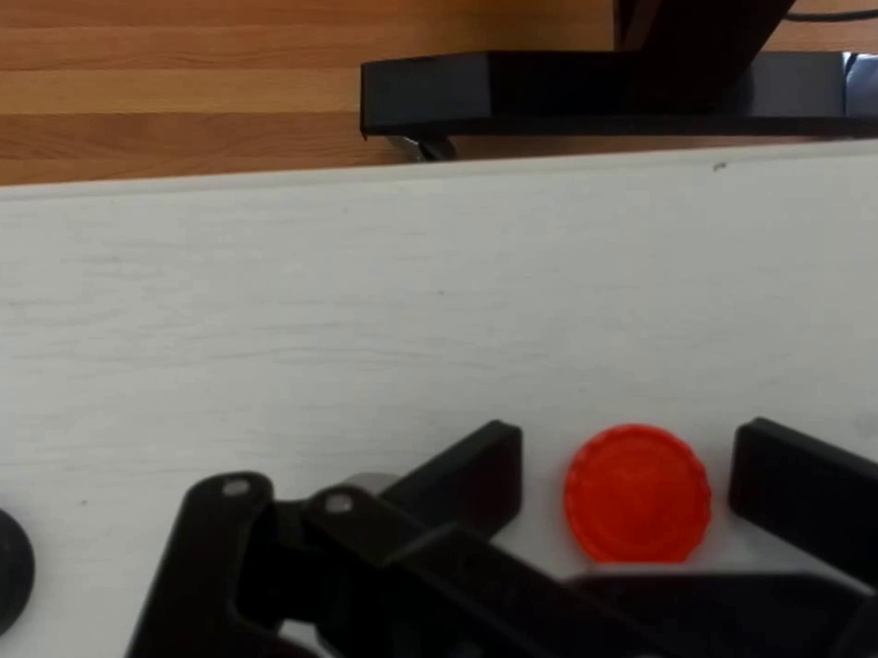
How far should the jaws open to grab the orange-red game disc?
Answer: 32 mm
From where this photo was taken, how far away is the orange-red game disc?
Answer: 147 mm
